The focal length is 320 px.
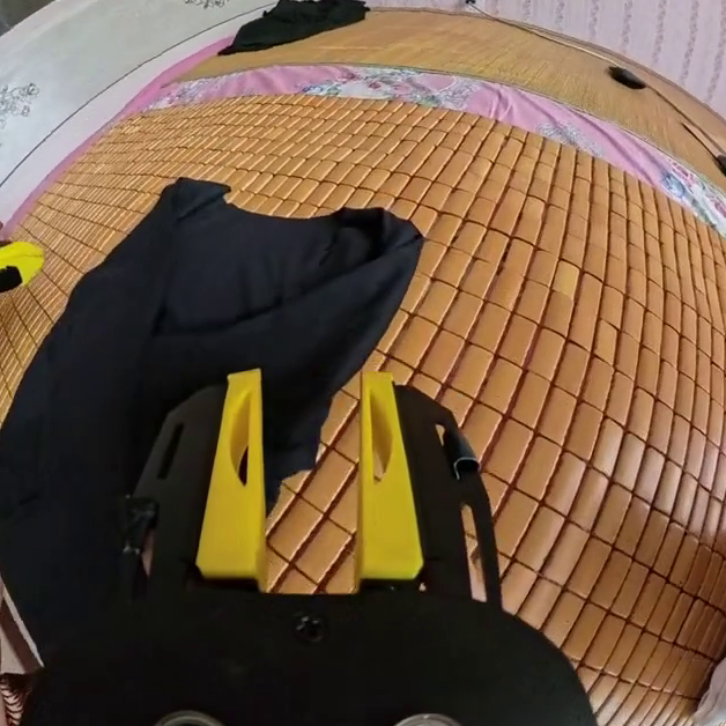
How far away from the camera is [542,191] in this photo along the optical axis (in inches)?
10.15

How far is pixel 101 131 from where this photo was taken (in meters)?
0.55

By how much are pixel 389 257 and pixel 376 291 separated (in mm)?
27

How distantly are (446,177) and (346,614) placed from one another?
323 millimetres

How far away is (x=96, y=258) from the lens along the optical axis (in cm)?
29.7

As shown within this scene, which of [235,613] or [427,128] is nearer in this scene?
[235,613]

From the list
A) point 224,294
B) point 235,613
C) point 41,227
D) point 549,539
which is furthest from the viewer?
point 41,227

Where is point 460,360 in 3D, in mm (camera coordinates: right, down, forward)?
(62, -2, 201)

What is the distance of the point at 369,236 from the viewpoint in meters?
0.24

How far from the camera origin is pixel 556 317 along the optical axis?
0.675 ft

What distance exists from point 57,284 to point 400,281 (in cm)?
43.0

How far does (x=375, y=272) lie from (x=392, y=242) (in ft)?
0.10

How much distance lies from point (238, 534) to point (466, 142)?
385 mm

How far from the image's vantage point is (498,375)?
0.20 metres

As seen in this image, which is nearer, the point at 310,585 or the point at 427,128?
the point at 310,585

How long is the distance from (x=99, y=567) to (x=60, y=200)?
26.80 inches

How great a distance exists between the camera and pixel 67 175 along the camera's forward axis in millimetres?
464

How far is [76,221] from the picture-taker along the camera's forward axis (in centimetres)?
35.1

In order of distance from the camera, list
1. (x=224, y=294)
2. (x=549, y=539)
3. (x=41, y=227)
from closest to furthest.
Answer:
(x=549, y=539), (x=224, y=294), (x=41, y=227)

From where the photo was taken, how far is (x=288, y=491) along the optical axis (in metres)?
0.18

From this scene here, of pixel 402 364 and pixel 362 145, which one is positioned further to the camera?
pixel 362 145

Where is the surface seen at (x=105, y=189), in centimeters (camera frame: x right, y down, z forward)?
(-40.8, -29.3, 37.4)

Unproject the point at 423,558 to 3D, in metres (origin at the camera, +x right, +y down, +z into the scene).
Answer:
(0.014, 0.040, 0.060)
